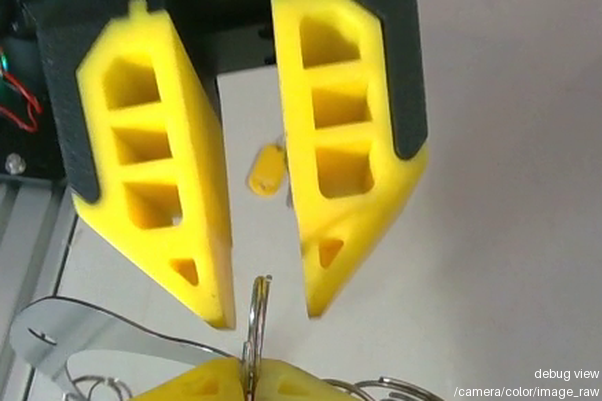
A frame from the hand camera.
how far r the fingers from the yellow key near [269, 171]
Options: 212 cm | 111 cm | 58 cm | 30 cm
30 cm
